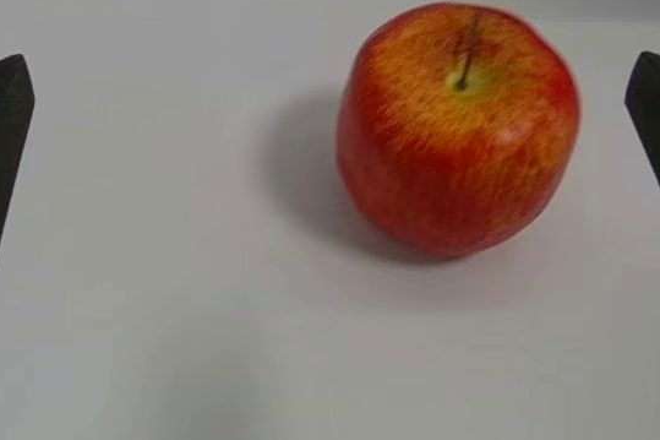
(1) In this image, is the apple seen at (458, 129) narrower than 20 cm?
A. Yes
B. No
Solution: A. Yes
